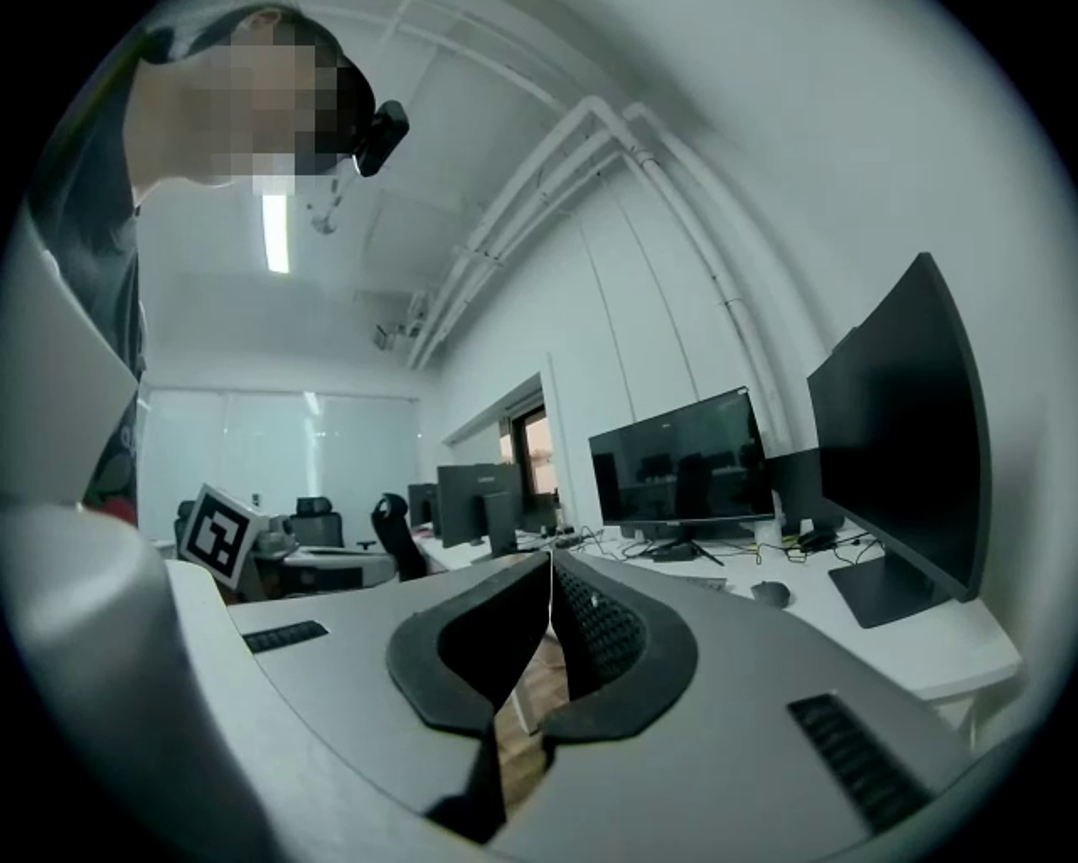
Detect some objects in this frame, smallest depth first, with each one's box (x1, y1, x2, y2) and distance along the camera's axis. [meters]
1. white ceiling pipe: [581, 96, 792, 453]; 0.689 m
2. black flat monitor: [590, 388, 773, 529]; 0.690 m
3. black flat monitor: [438, 464, 520, 548]; 1.033 m
4. black office chair: [371, 492, 430, 582]; 1.370 m
5. black flat monitor: [408, 484, 438, 529]; 1.890 m

